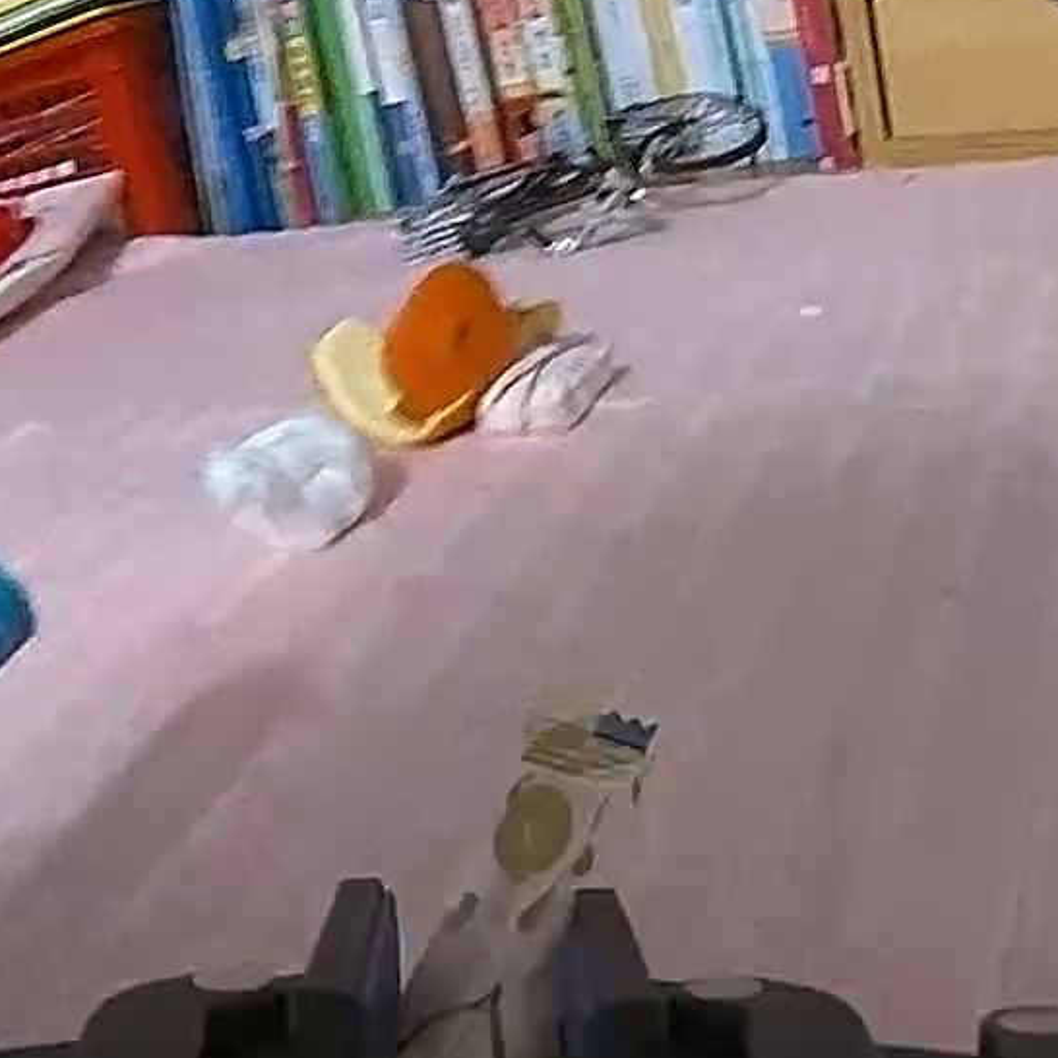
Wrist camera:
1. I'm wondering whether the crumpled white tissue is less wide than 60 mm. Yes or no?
yes
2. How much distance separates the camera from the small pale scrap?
406 mm
